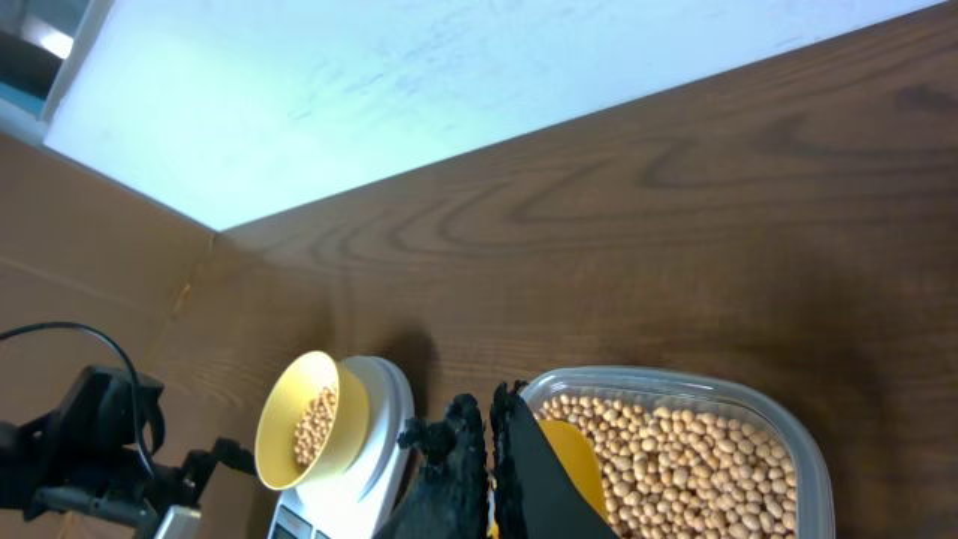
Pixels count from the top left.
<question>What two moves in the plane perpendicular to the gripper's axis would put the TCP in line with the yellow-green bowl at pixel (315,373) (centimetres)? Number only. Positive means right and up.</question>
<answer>-16, -22</answer>
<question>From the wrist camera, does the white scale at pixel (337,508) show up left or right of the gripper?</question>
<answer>left</answer>
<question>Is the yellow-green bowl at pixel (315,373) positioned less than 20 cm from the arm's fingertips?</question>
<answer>no</answer>
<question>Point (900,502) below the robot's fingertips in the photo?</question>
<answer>yes</answer>
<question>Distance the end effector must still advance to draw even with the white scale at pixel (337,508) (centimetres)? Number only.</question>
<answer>23</answer>
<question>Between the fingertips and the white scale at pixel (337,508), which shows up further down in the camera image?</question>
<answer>the white scale at pixel (337,508)</answer>
